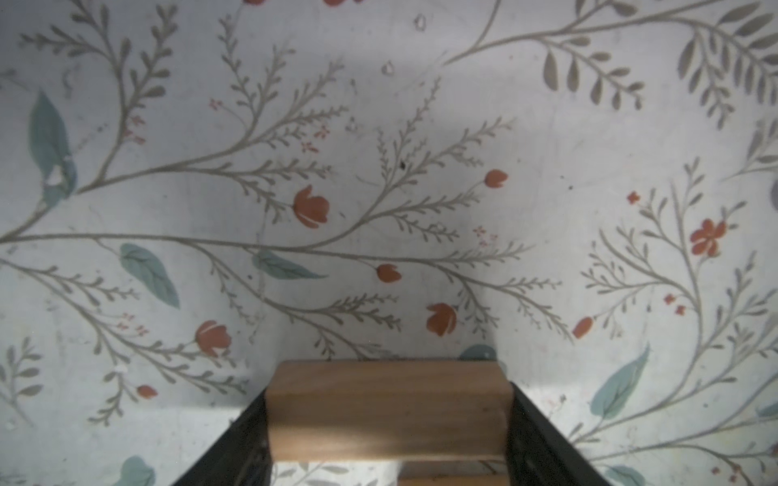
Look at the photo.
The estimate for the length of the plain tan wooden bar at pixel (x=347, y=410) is 0.07 m.
